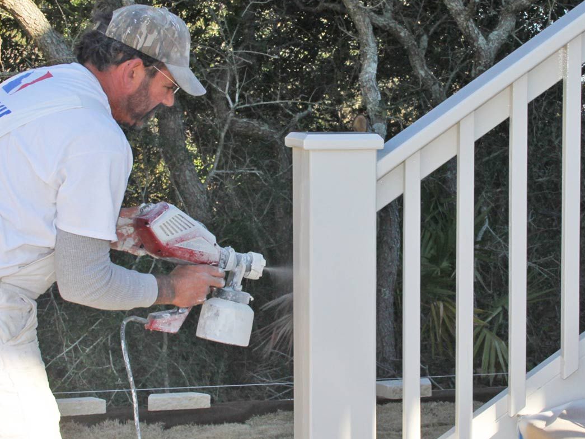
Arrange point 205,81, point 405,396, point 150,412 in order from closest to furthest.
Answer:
point 405,396, point 150,412, point 205,81

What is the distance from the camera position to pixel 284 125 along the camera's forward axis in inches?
207

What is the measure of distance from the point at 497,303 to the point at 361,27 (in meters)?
1.97

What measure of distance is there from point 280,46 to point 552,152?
6.54ft

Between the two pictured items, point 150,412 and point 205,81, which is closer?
point 150,412

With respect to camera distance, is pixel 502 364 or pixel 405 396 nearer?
pixel 405 396

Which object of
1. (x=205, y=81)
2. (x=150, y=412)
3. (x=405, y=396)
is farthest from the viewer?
(x=205, y=81)

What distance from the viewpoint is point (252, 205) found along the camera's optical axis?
203 inches

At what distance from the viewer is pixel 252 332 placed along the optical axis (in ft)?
16.4

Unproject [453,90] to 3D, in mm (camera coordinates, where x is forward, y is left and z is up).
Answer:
(5465, -1092, 873)

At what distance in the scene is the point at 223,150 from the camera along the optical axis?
17.1 ft

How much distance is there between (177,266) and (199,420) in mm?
2111

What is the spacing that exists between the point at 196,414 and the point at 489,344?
2.01 m

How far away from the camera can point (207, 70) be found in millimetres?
4944

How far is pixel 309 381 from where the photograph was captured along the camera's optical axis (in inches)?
75.9

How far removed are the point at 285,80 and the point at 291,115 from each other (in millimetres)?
258

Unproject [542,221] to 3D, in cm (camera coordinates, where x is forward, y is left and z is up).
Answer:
(562, -174, -1)

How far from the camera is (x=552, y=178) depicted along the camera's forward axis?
17.9 feet

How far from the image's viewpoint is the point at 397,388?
433cm

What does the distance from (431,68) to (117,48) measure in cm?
369

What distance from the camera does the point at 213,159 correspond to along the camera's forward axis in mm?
5217

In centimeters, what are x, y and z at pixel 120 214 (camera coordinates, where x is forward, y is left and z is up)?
(239, 52, 2)

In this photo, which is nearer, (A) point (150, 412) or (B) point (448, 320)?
(A) point (150, 412)
